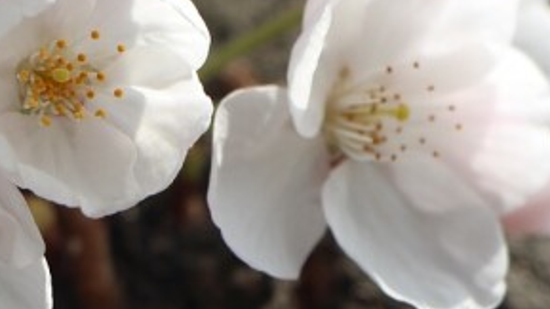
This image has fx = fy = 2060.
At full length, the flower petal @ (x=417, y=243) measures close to 20mm.
